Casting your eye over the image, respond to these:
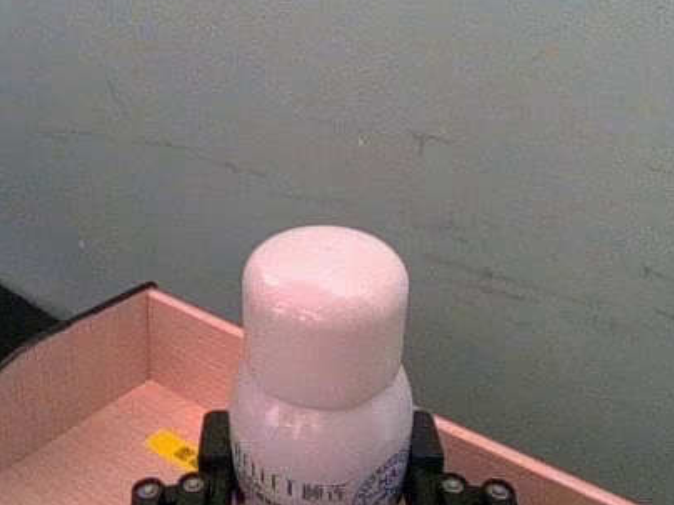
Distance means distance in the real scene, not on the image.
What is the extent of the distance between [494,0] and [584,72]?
1.88 inches

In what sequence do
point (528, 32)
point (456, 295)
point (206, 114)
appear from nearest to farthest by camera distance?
point (528, 32)
point (456, 295)
point (206, 114)

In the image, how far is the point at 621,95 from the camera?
263 millimetres

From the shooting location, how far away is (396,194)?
0.333 meters

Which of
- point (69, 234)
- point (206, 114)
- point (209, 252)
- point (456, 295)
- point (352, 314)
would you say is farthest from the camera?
point (69, 234)

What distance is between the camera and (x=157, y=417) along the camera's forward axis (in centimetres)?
32.5

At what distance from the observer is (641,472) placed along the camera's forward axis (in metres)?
0.310

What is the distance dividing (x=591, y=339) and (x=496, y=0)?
0.505 ft

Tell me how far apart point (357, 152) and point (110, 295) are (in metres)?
0.265

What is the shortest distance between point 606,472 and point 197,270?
264mm

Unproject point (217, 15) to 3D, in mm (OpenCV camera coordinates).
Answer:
(-67, -133, 359)

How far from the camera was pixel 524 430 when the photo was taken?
1.105 ft

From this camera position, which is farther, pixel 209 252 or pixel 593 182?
pixel 209 252

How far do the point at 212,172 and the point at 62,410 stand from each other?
0.166 meters

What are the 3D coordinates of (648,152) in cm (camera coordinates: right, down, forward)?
(12.2, -4.0, 26.5)

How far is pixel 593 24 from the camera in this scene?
25.9cm

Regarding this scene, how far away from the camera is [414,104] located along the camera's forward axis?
1.023ft

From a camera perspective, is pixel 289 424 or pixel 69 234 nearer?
pixel 289 424

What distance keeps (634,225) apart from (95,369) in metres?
0.250

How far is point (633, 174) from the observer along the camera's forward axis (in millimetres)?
270

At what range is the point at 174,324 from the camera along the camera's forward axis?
32.5cm

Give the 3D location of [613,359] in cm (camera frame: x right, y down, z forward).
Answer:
(12.1, 4.7, 30.0)

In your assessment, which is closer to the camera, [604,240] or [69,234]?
[604,240]
